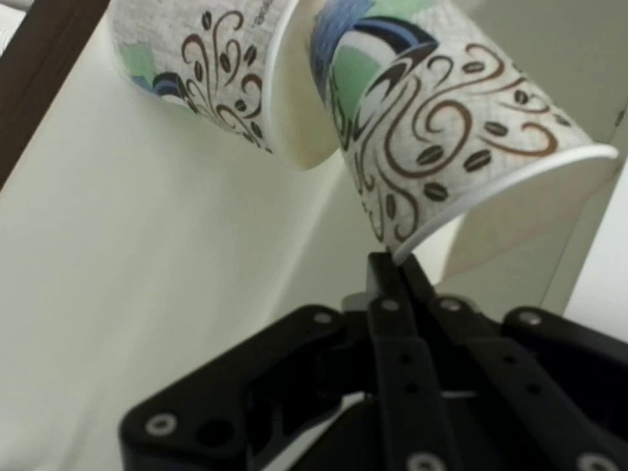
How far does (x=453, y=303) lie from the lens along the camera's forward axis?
0.423ft

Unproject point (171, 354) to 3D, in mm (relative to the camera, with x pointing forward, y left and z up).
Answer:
(384, 115, -96)

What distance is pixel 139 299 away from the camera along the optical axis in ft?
1.075

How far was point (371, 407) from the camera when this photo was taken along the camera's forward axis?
92mm

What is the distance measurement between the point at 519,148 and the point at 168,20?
0.522ft

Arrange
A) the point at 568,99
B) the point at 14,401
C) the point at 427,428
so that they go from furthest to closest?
the point at 568,99 → the point at 14,401 → the point at 427,428

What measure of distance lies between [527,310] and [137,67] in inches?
8.12

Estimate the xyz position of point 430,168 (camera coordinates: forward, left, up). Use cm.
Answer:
(14.0, -3.4, 2.0)

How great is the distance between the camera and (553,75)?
0.399m

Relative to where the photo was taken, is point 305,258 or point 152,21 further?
point 305,258

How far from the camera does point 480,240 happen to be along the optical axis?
193mm

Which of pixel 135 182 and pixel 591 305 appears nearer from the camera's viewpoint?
pixel 591 305

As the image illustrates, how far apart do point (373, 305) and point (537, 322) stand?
40 mm

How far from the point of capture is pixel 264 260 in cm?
45.9

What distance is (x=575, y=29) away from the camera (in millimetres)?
363

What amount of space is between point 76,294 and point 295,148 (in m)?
0.165

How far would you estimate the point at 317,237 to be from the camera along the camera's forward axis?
0.501m

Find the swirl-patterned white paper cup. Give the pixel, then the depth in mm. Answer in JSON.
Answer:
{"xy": [437, 124], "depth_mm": 143}
